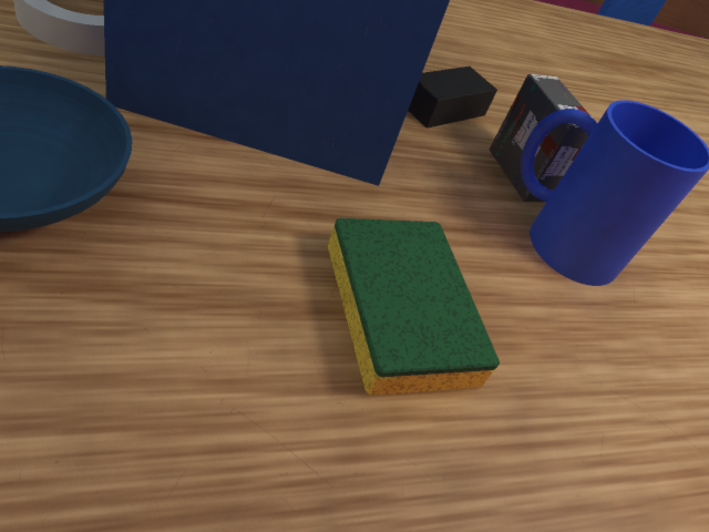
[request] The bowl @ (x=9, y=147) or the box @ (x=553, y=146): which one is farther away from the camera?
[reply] box
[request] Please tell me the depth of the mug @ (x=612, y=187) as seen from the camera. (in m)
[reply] 0.386
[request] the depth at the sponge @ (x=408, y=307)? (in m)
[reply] 0.343
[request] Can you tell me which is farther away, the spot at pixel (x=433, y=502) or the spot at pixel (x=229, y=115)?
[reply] spot at pixel (x=229, y=115)
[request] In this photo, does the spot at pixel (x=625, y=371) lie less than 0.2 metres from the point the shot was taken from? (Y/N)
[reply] N.
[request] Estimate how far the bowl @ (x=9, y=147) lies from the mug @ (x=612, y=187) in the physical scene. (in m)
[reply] 0.374
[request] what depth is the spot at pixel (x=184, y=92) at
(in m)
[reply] 0.418
